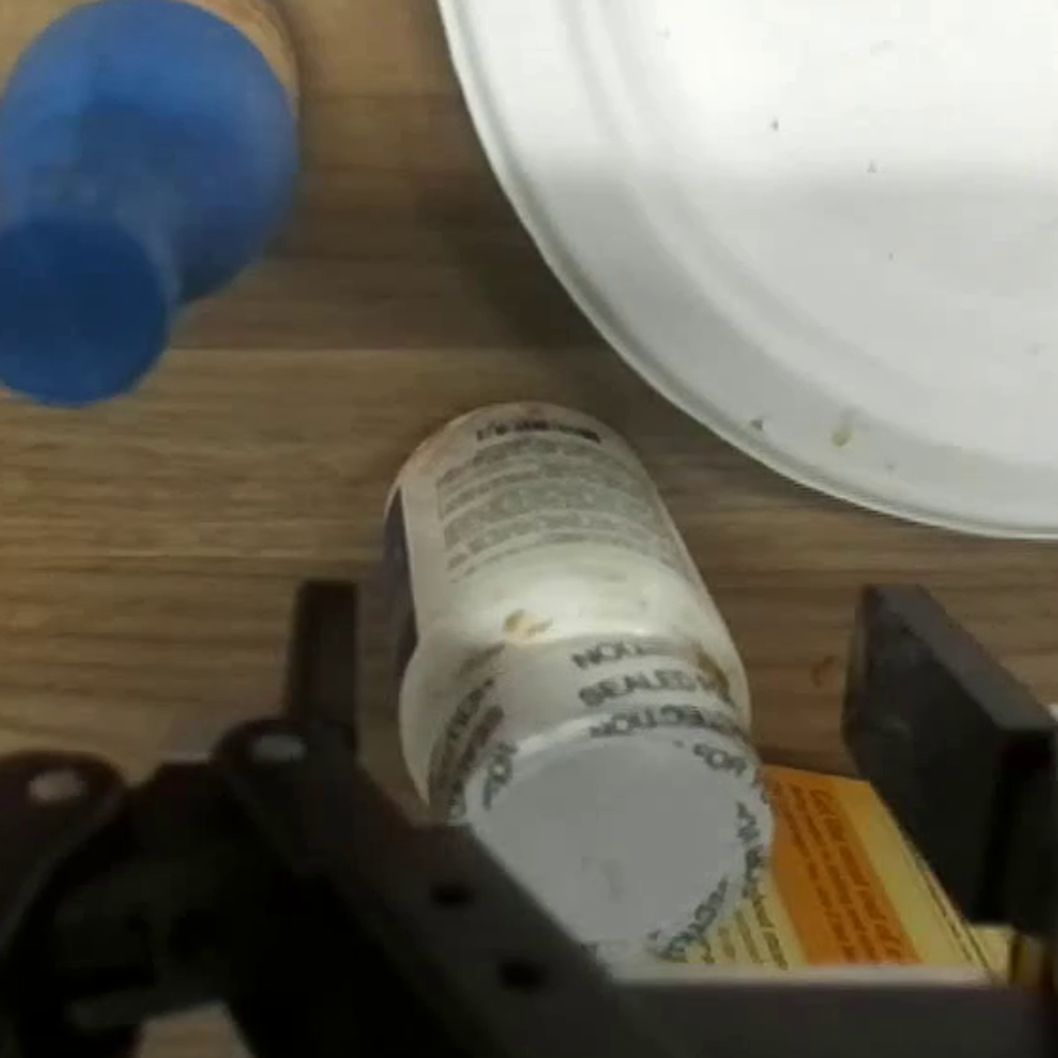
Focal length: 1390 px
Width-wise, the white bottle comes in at 0.043 meters.
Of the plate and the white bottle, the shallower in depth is the white bottle.
